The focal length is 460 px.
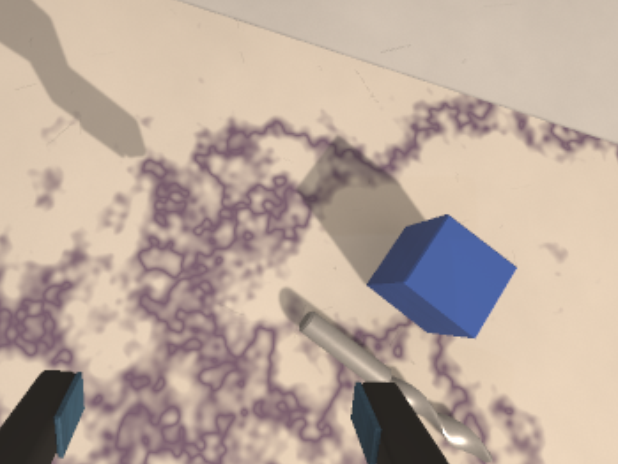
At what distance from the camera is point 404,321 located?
205mm

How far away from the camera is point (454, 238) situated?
0.594ft

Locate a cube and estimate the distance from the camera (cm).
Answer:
(443, 277), 17.7 cm

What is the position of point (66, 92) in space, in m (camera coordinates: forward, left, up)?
(0.174, 0.102, 0.059)

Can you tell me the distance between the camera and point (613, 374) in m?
0.230

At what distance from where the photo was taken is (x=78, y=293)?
0.165m

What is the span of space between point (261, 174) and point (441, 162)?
83 millimetres

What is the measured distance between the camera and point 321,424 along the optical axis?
0.188 meters

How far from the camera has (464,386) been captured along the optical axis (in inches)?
8.22

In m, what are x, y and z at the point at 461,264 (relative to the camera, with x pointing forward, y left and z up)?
(0.180, -0.052, -0.011)

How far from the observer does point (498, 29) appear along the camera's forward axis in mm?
245

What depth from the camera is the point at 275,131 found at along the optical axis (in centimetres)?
20.0
